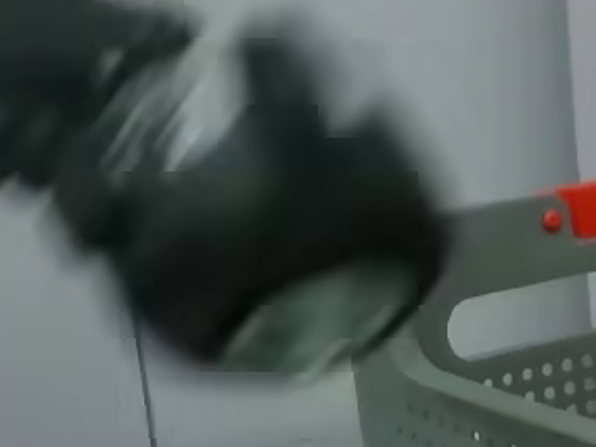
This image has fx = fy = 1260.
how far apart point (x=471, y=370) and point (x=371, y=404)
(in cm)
~8.6 cm
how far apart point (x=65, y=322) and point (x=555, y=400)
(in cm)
~38.6 cm
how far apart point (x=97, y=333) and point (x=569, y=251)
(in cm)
~38.7 cm
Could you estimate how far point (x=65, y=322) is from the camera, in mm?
~834 mm
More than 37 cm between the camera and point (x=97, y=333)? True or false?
true
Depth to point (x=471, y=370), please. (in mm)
~535 mm
